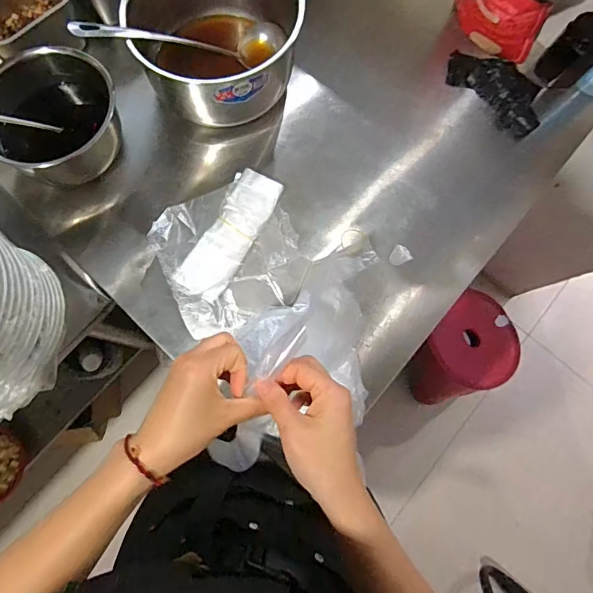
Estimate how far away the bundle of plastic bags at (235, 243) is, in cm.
64.3
